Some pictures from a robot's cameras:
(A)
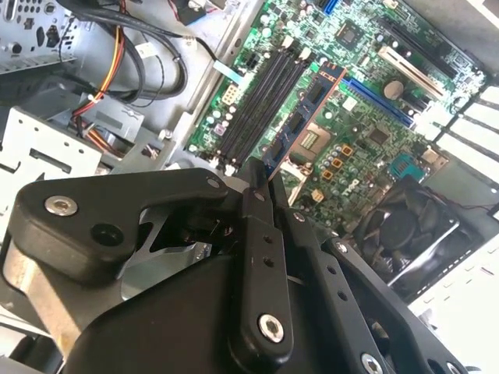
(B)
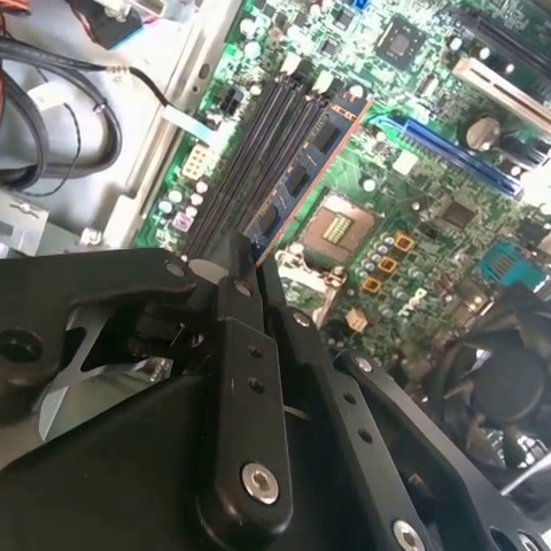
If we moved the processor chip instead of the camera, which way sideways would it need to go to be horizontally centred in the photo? Left
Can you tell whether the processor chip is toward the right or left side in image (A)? Right
